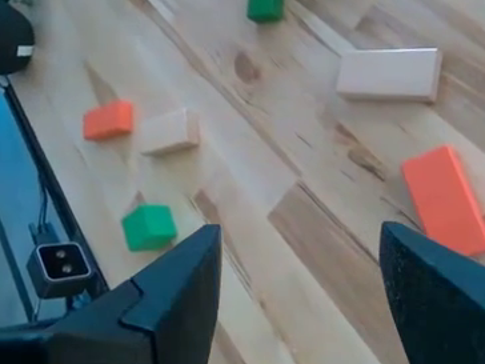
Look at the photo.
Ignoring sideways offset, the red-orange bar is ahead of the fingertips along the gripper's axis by 0.12 meters.
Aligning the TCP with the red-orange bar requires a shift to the right.
